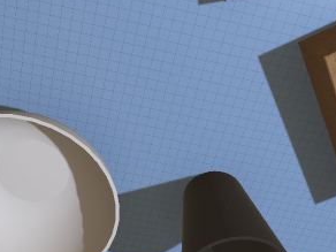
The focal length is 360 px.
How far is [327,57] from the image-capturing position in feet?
0.87

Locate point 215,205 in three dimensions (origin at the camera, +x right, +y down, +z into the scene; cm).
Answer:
(3.9, 6.6, 30.7)

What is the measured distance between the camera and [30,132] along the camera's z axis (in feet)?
1.06

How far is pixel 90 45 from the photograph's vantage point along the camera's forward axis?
0.975 ft

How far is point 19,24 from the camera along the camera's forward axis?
285mm

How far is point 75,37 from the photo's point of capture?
29.3cm

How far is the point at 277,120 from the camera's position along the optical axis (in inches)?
13.47

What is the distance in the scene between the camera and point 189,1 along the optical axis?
287 millimetres

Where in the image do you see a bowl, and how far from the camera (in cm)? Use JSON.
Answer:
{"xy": [11, 198], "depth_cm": 35.7}

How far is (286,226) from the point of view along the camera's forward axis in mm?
401
